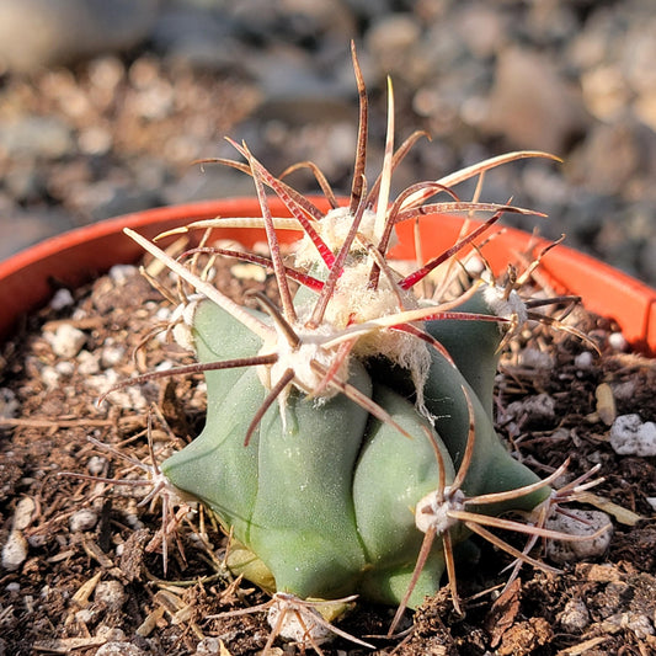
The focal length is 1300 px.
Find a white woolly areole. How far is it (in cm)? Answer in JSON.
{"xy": [335, 234], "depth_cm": 15.4}
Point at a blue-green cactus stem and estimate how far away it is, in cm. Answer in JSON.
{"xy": [310, 494], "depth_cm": 14.8}
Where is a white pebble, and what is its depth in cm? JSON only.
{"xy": [581, 531], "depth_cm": 17.1}
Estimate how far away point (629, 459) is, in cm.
18.8
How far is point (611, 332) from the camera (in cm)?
21.2
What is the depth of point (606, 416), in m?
0.195
